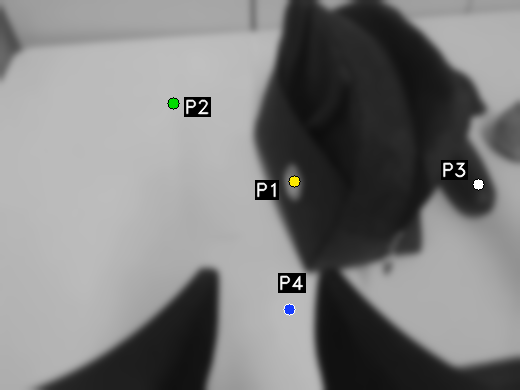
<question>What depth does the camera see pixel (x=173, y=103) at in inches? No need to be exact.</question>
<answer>22 inches</answer>
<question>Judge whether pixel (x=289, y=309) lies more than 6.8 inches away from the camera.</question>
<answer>yes</answer>
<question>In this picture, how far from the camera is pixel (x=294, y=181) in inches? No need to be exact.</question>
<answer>15 inches</answer>
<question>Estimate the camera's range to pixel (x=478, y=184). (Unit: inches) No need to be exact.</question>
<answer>16 inches</answer>
